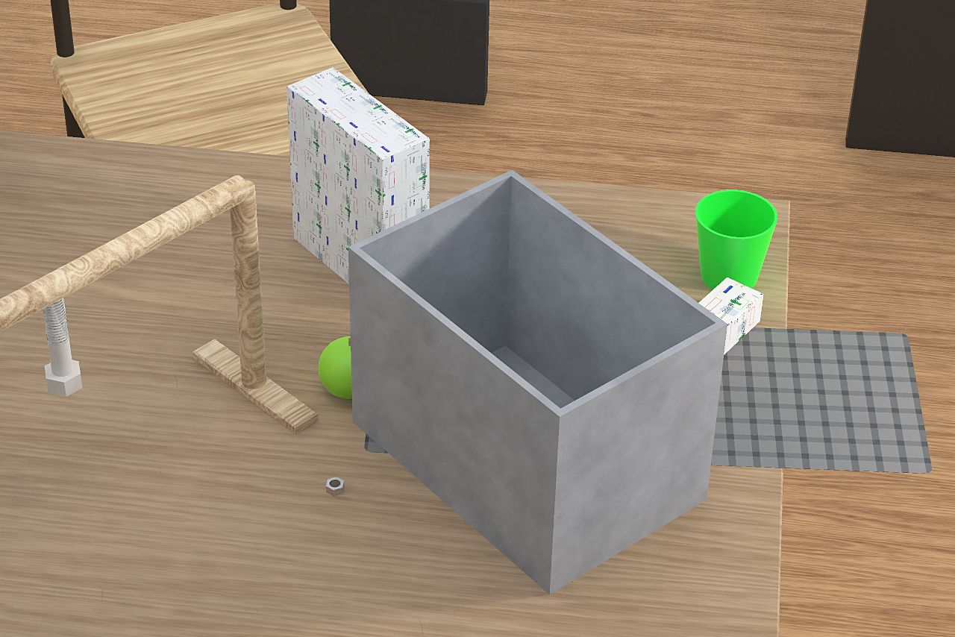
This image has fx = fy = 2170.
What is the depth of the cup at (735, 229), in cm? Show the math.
Real size ≈ 10.2 cm
Edge pixels: (735, 190), (737, 281)
Size in the image = √((737 - 735)² + (281 - 190)²) = 91 px
Distance from the camera = focal length × real size / size in the image = 2170 × 10.2 / 91 = 243.2 cm
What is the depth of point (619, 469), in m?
1.957
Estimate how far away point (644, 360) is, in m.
2.065
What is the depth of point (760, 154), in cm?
410.6
